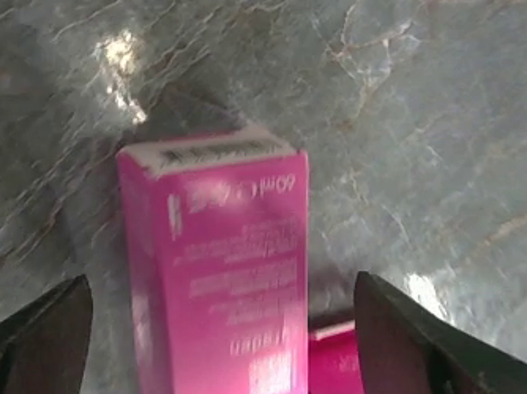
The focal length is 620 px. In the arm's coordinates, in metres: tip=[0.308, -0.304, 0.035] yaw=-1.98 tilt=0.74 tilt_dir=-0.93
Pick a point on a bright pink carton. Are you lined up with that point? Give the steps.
Bright pink carton: pixel (213, 204)
Where the gripper would land if lowered straight down: (221, 292)
Offset right in the picture ≈ -0.006 m
Offset up in the picture ≈ 0.024 m
Picture right, in the arm's axes = (cos(yaw), sin(yaw)) = (cos(-1.98), sin(-1.98)) = (-0.398, -0.917)
Picture up, in the arm's axes = (-sin(yaw), cos(yaw)) = (0.917, -0.398)
Move = offset right * picture right + offset up * picture up = -0.006 * (-0.398, -0.917) + 0.024 * (0.917, -0.398) = (0.024, -0.004) m
New position = tip + move = (0.308, -0.304) + (0.024, -0.004) = (0.332, -0.308) m
Length of the move = sqrt(0.024^2 + (-0.004)^2) = 0.024 m
Lined up (within 0.02 m)? 0.024 >= 0.02, so no
